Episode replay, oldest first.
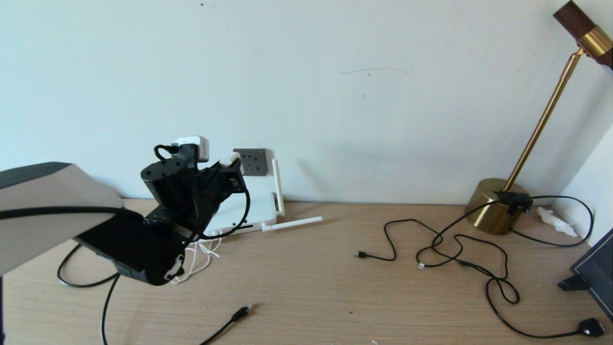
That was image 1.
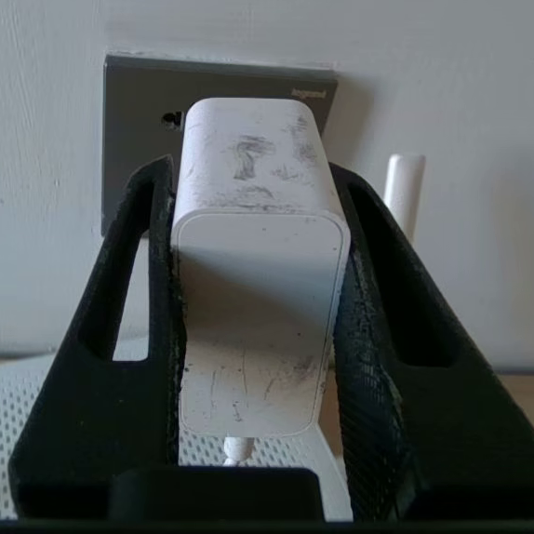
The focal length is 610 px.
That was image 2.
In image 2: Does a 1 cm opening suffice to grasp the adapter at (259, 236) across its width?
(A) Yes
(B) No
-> B
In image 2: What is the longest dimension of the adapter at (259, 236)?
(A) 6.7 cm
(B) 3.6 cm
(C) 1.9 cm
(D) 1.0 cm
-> A
